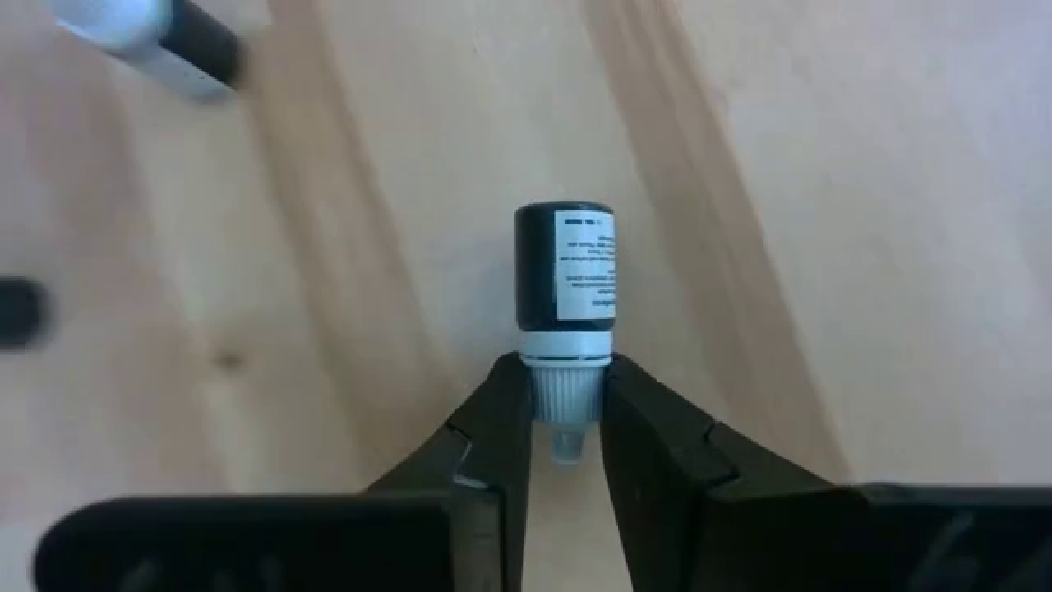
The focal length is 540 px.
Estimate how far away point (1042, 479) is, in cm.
10.3
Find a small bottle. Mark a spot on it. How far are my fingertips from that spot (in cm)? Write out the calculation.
Where the fingertips would meet: at (575, 385), depth: about 10.9 cm
Small bottle: at (564, 229), depth: about 9.3 cm
Ahead = object depth - fingertip depth = 9.3 - 10.9 = -1.6 cm
Right of the fingertips: about -0.3 cm
Down from the fingertips: about -3.0 cm
Distance = sqrt(ahead^2 + right^2 + down^2) = sqrt((-1.6)^2 + (-0.3)^2 + (-3.0)^2) = 3.4 cm
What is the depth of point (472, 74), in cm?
12.1
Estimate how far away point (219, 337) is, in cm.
12.7
